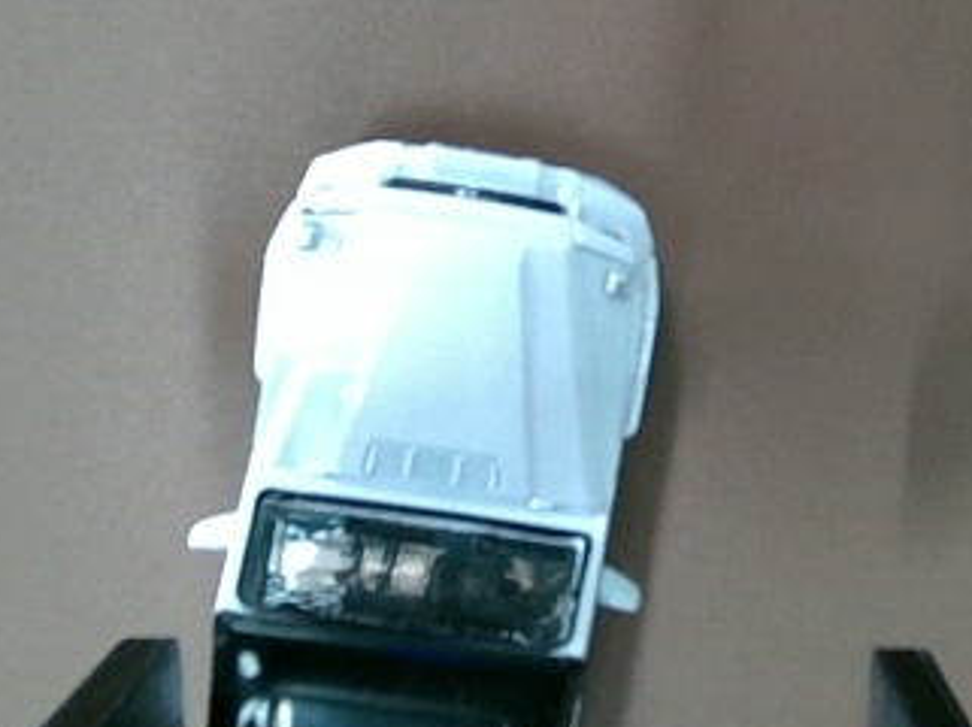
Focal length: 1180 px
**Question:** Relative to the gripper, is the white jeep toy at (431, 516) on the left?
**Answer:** yes

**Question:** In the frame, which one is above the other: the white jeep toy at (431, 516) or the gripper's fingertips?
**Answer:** the white jeep toy at (431, 516)

